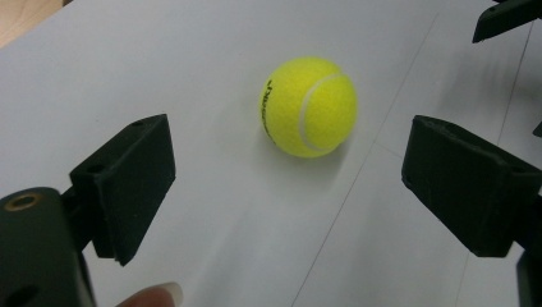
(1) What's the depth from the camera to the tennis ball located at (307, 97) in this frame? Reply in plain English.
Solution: The tennis ball located at (307, 97) appears at a camera distance of 16.0 cm.
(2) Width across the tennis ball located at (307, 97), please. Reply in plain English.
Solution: The true width of the tennis ball located at (307, 97) is 5.9 cm.
